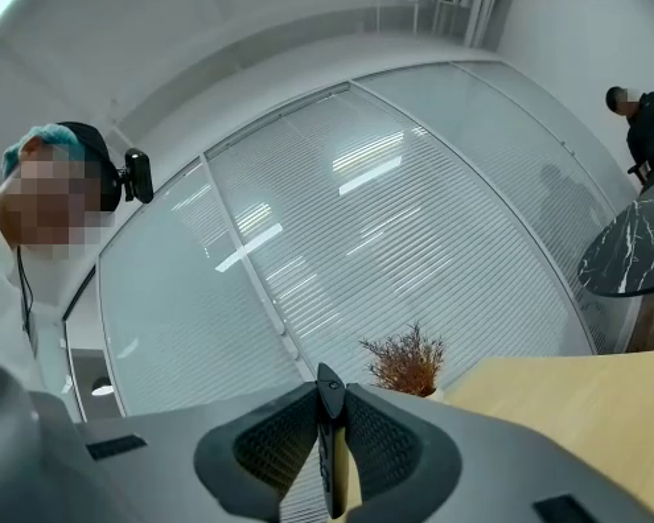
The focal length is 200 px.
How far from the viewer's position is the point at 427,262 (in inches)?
27.04

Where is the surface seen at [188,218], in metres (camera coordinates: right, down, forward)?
(-0.750, -0.249, 0.968)

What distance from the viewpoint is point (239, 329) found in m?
0.71

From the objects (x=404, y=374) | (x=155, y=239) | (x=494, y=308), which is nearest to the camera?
(x=404, y=374)

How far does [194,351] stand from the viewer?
2.292 feet

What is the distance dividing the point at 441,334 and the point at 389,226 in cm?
44.7

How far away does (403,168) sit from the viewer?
33.42 inches

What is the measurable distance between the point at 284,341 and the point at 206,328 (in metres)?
0.36

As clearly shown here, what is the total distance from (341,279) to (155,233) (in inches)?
44.76

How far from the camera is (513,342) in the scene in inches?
20.74

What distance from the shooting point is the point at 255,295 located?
75.1 centimetres

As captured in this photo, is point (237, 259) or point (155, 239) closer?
point (237, 259)

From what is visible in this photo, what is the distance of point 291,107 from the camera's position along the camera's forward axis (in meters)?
1.16

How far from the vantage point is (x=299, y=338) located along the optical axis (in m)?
0.66

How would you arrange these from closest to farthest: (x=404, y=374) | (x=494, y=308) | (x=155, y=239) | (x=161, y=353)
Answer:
(x=404, y=374)
(x=494, y=308)
(x=161, y=353)
(x=155, y=239)

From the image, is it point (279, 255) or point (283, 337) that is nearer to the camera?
point (283, 337)

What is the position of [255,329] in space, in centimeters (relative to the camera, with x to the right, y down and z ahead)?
(-27.2, 25.2, 70.0)

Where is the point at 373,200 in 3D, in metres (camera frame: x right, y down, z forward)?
(0.191, -0.259, 0.813)

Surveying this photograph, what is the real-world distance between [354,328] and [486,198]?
0.81 metres

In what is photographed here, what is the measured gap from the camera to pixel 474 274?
0.64 m

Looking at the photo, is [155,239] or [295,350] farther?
[155,239]

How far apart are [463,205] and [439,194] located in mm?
112

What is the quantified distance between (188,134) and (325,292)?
1727mm
